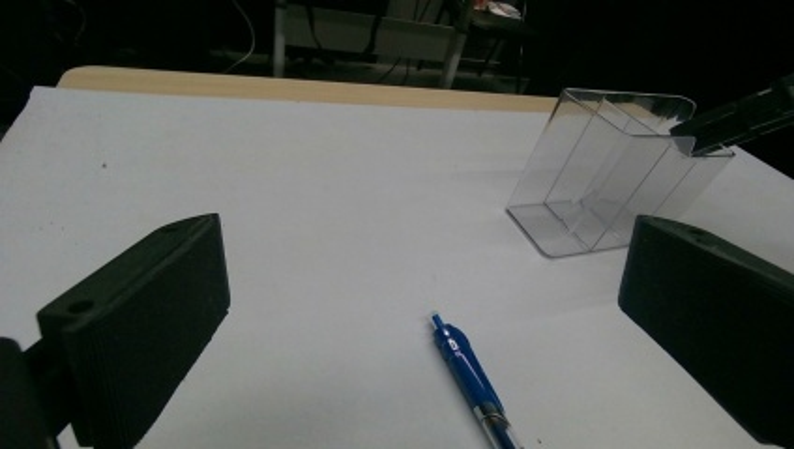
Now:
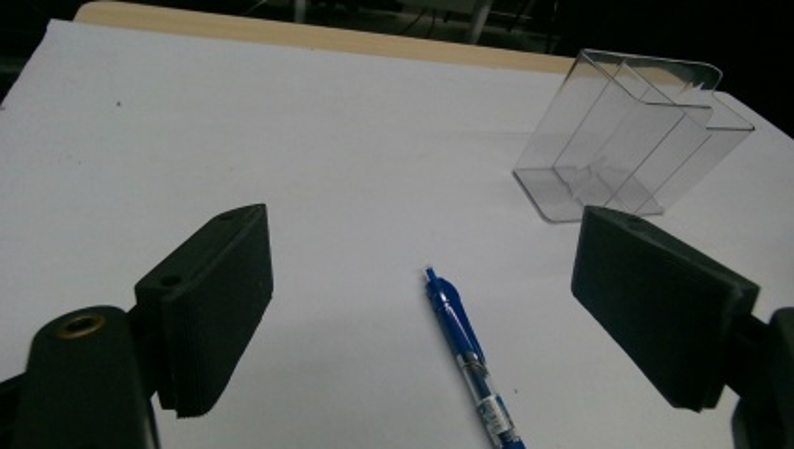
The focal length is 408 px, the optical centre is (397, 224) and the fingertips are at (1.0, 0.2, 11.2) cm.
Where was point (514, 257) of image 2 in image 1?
[518, 296]
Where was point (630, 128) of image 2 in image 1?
[618, 160]
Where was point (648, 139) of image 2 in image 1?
[637, 170]
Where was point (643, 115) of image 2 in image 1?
[630, 147]
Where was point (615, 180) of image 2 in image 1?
[608, 213]
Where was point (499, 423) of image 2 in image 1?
out of view
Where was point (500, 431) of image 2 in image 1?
out of view
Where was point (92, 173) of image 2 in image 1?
[76, 238]
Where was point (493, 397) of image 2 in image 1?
out of view
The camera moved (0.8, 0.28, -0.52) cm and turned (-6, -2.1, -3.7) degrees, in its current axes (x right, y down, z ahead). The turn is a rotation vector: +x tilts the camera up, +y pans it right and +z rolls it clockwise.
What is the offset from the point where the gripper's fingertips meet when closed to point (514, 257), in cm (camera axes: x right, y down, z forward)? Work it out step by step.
In image 1: (518, 296)
Lens distortion: small
With the camera's turn undone = (518, 296) rotated by (6, 2.1, 3.7) degrees = (529, 261)
Disparity in x = 529 - 514 = 15 px
Pixels from centre = 529 - 397 = 132 px
Depth = (focal length * move right - pixels from centre * move ahead) / disparity = (408 * 0.8 - 132 * (-0.52)) / 15 = (326.4 - (-68.64)) / 15 = 395.04 / 15 = 26.3 cm
Right of the camera = (x - centre x) * depth / focal length = (514 - 397) * 26.3 / 408 = 7.5 cm
Down from the camera = (y - centre y) * depth / focal length = (257 - 224) * 26.3 / 408 = 2.1 cm
From the fingertips = (right, down, depth) - fingertips = (7.5, 2.1, 26.3) - (1.0, 0.2, 11.2) = (6.5, 1.9, 15.1) cm
Between the fingers? no
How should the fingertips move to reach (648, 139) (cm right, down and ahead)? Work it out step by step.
In image 1: (637, 170)
Lens distortion: small
With the camera's turn undone = (637, 170) rotated by (6, 2.1, 3.7) degrees = (667, 141)
Disparity in x = 667 - 648 = 19 px
Pixels from centre = 667 - 397 = 270 px
Depth = (focal length * move right - pixels from centre * move ahead) / disparity = (408 * 0.8 - 270 * (-0.52)) / 19 = (326.4 - (-140.4)) / 19 = 466.8 / 19 = 24.6 cm
Right of the camera ~ 15.4 cm
Down from the camera ~ -5.2 cm
From the fingertips = (right, down, depth) - fingertips = (15.4, -5.2, 24.6) - (1.0, 0.2, 11.2) = (14.4, -5.4, 13.4) cm
Between the fingers? no
